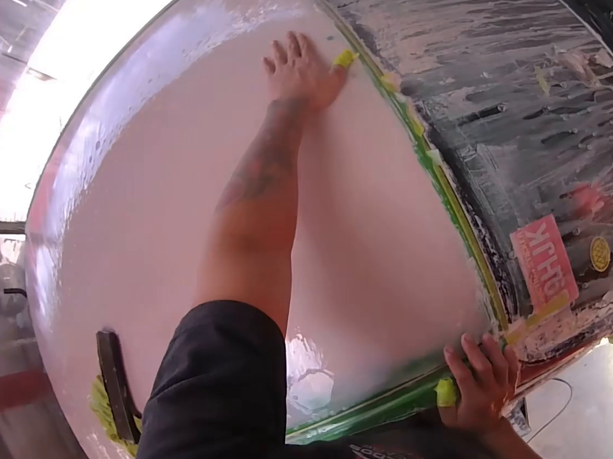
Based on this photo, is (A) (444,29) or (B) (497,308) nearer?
(B) (497,308)

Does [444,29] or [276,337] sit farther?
[444,29]

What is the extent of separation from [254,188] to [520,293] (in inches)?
14.31

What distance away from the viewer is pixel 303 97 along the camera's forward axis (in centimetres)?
42.0

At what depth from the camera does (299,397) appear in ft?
1.393

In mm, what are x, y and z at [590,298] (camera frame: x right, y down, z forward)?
(451, 116, 398)

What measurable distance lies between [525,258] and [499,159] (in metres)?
0.151

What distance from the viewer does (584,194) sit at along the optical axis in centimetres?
42.8

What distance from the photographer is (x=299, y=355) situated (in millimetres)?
426

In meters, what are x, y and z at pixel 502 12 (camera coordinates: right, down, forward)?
(0.405, -0.510, 0.560)

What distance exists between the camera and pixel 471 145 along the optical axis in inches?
16.82

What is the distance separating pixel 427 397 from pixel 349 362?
116 millimetres

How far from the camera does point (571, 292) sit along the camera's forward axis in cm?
39.4

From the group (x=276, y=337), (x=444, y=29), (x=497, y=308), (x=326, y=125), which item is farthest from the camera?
(x=444, y=29)

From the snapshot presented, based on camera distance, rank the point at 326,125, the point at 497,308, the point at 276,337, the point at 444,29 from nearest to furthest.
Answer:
the point at 276,337 → the point at 497,308 → the point at 326,125 → the point at 444,29

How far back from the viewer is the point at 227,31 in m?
0.541

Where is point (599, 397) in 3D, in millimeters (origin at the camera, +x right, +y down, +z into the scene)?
(1634, 1023, 1238)

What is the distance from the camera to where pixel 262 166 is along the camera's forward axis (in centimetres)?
33.8

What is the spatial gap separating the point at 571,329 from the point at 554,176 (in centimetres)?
25.2

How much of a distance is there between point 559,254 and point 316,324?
370 millimetres

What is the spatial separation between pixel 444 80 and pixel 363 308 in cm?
36.3

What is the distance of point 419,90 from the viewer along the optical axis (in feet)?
1.474
